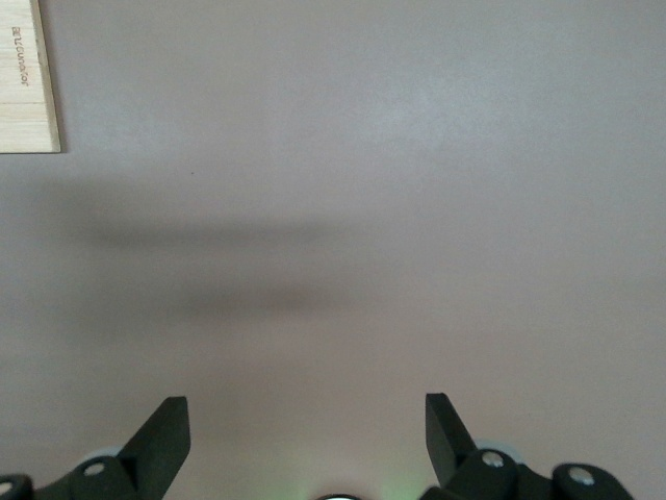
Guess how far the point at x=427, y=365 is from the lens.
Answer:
0.596 meters.
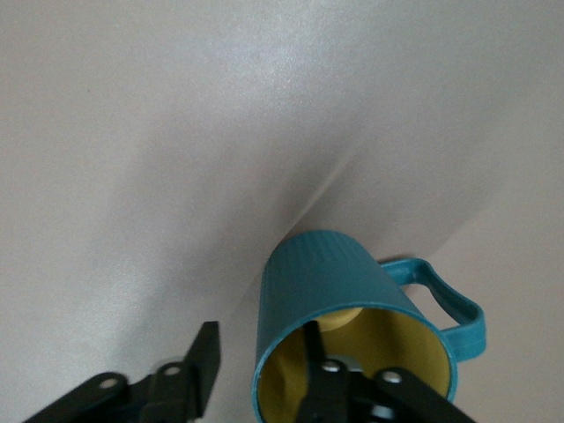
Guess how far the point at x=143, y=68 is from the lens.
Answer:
0.187 meters.
